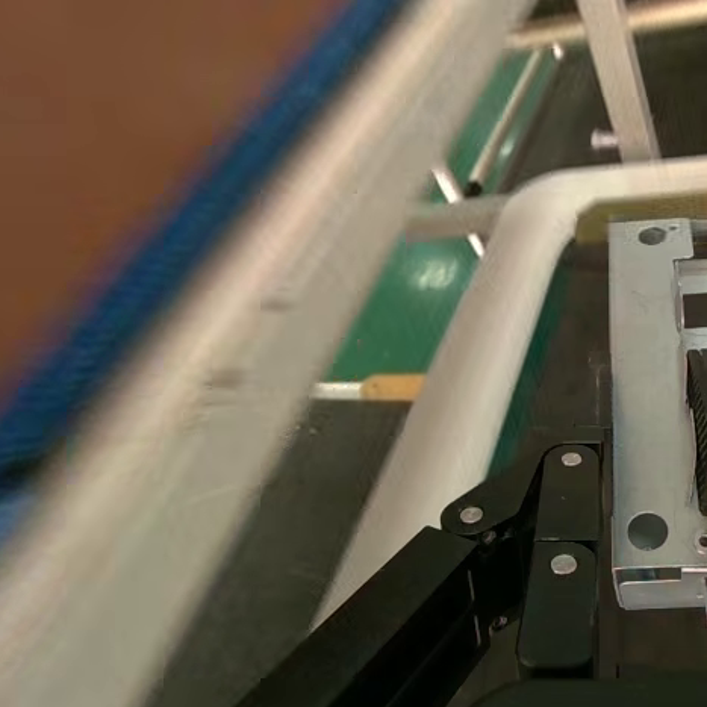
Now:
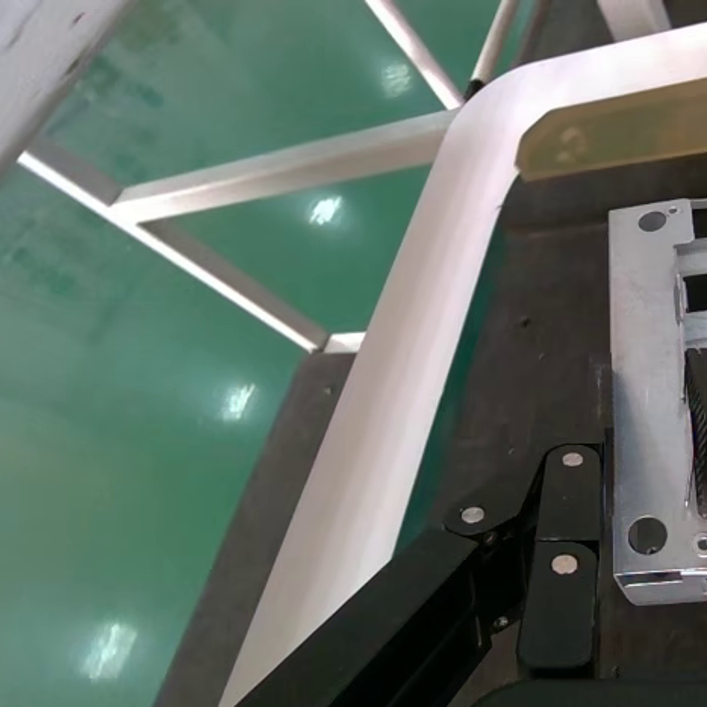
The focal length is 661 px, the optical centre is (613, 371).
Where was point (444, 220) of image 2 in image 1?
[504, 268]
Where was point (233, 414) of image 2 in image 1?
hidden
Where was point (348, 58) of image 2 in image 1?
hidden
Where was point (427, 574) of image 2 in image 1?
on the gripper
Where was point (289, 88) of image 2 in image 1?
hidden
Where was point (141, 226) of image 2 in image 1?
hidden
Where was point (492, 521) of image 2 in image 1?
on the gripper
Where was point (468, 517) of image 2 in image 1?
on the gripper
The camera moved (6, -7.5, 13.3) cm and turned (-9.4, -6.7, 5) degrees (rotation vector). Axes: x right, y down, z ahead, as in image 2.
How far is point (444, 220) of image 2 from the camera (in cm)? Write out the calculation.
Match in image 1: (504, 268)
Lens distortion: small
Corrected for the turn = (504, 268) rotated by (9.4, 6.7, -5) degrees = (566, 162)
Disparity in x = 566 - 444 = 122 px
Pixels from centre = 566 - 613 = -47 px
Depth = (focal length * move right - pixels from centre * move ahead) / disparity = (661 * 6 - (-47) * 13.3) / 122 = (3966 - (-625.1)) / 122 = 4591.1 / 122 = 37.6 cm
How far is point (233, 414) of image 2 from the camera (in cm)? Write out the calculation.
Match in image 1: hidden, so can't triangulate
Depth by eye ≈ 97.4 cm
